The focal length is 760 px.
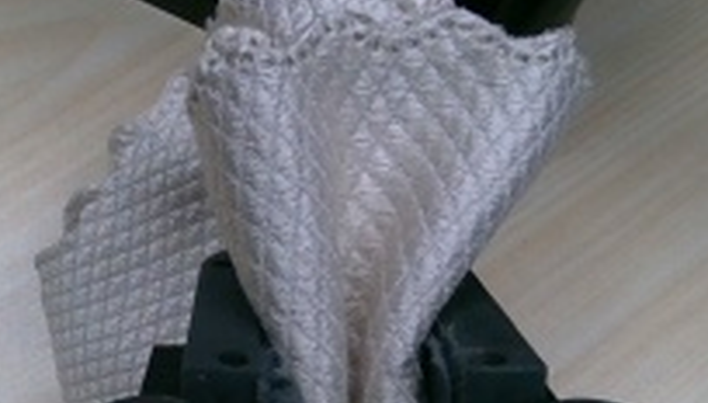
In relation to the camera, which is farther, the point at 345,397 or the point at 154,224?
the point at 154,224

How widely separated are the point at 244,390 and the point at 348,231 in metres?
0.025

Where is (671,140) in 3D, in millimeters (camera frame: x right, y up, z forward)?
(79, 15, 203)

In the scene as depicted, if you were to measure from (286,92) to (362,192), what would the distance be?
1.5 cm

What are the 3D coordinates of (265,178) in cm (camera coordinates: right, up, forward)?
(-1.0, 0.2, 8.5)

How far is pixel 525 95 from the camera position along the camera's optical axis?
9.4cm

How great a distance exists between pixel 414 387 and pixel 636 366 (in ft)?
0.341

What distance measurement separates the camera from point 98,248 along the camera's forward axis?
118 millimetres

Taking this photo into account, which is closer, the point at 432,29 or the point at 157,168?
the point at 432,29

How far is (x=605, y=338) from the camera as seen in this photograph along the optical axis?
0.173 metres

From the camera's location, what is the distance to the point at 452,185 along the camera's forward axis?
0.092 m

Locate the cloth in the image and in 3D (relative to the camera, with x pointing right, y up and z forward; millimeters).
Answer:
(380,182), at (3, 2, 92)

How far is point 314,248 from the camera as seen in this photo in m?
0.085

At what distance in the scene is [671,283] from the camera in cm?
18.3

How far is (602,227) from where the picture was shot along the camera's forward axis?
187 millimetres

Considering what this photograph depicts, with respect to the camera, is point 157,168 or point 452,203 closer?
point 452,203

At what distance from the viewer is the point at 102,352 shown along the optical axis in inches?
4.63

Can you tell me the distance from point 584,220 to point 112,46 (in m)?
0.122
